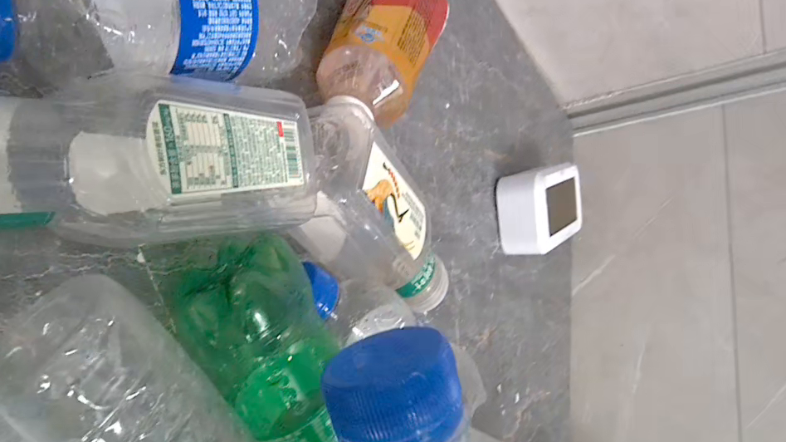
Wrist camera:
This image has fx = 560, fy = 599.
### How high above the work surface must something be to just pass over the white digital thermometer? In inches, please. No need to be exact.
Its top is 2 in up.

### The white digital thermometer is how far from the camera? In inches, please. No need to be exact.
21 in.

